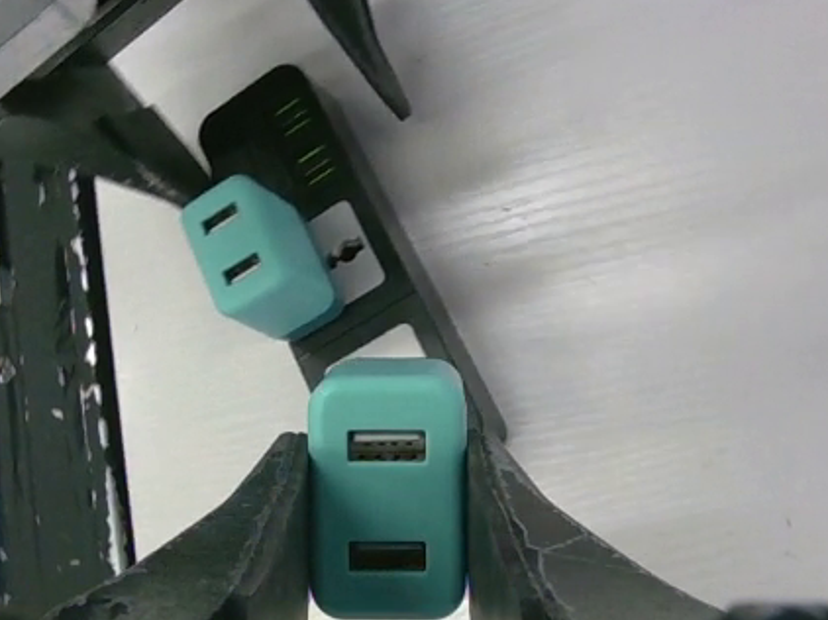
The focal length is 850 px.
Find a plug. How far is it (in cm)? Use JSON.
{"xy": [259, 259], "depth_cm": 24.4}
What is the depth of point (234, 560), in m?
0.089
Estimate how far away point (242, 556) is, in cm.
9.0
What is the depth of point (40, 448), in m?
0.356
